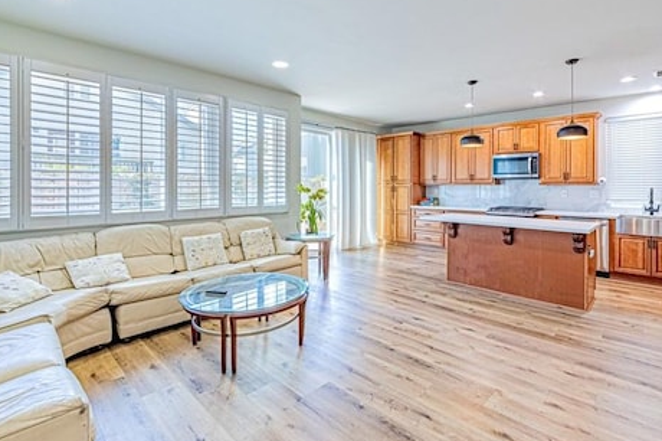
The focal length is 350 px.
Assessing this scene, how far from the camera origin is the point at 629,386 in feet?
7.39

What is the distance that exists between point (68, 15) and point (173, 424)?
10.4 ft

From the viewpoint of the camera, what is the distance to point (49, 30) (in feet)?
10.4

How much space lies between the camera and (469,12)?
2.57 meters

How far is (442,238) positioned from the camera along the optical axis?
714 cm

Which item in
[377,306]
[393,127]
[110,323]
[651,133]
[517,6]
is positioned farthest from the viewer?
[393,127]

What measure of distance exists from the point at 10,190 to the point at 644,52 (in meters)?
6.14

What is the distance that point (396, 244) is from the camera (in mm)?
7816

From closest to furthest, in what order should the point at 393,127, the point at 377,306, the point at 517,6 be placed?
the point at 517,6
the point at 377,306
the point at 393,127

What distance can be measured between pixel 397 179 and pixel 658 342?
5.48 metres

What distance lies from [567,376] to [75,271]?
3995 mm

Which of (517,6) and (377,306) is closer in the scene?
(517,6)

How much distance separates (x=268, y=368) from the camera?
2674mm

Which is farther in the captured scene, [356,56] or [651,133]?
[651,133]

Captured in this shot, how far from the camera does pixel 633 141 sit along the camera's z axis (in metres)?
5.01

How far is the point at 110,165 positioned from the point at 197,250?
122 cm

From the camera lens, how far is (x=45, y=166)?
10.8 feet

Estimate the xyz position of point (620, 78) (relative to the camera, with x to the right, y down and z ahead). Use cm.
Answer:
(374, -183, 408)

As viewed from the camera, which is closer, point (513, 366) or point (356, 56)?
point (513, 366)

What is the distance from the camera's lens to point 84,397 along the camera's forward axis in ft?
5.06

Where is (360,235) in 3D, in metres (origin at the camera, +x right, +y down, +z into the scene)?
(0.68, 0.28, 7.46)

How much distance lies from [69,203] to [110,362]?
1583mm

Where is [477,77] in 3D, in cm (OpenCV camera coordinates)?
(190, -186, 422)
